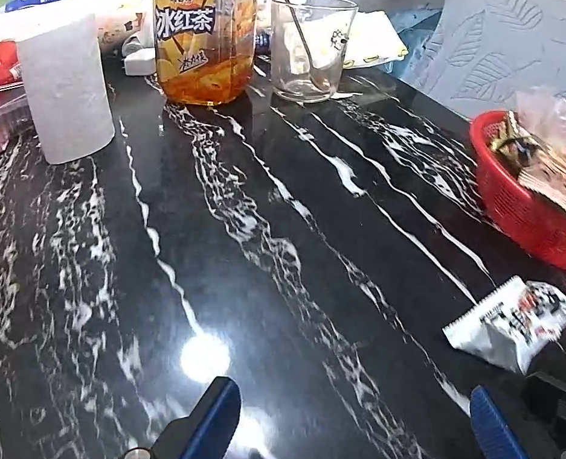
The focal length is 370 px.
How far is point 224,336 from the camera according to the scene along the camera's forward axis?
0.616 feet

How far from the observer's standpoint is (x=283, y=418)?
0.16 meters

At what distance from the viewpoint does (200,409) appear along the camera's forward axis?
9.3cm

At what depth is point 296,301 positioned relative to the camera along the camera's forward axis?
20.4 centimetres

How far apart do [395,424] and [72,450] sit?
16.3 cm

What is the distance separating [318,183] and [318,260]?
0.253 ft

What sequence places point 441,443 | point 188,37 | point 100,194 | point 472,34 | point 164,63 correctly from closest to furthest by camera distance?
point 441,443 → point 100,194 → point 188,37 → point 164,63 → point 472,34

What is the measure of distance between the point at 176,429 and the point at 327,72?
0.36 metres

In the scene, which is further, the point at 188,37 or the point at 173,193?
the point at 188,37

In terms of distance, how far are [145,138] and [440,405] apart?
322 millimetres

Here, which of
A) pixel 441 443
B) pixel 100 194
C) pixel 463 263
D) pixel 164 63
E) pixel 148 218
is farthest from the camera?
pixel 164 63

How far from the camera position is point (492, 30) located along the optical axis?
0.53 m

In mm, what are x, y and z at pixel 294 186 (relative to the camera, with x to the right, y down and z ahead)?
(8, -33, 277)

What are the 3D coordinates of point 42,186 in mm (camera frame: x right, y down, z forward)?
(-219, -47, 284)

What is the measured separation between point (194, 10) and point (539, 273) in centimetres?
36.6

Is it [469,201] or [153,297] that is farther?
[469,201]

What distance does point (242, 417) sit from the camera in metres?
0.16

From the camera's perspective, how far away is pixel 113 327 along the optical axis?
0.622 ft

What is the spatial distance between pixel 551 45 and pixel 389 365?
0.63 m

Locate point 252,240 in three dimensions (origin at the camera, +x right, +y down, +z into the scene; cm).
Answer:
(-2.0, 0.7, 23.7)

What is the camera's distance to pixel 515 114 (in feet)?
0.90

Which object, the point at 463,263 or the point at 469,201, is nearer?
the point at 463,263

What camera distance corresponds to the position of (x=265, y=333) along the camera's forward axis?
18.9 cm
